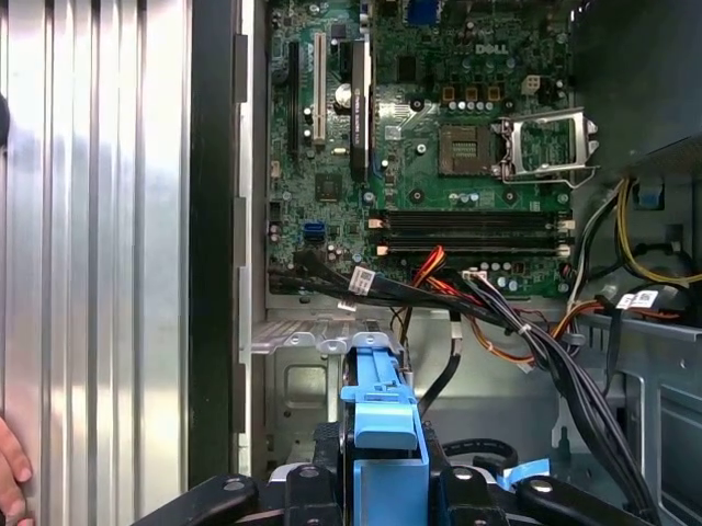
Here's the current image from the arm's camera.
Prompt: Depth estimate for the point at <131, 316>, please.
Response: 36.6 centimeters

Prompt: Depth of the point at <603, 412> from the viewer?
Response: 25.6 centimeters

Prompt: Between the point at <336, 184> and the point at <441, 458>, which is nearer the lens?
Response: The point at <441, 458>

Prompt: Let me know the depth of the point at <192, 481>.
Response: 19.2 centimeters

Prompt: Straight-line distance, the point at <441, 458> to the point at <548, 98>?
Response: 32.6 centimeters

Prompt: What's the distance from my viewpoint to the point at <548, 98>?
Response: 35.0 centimeters

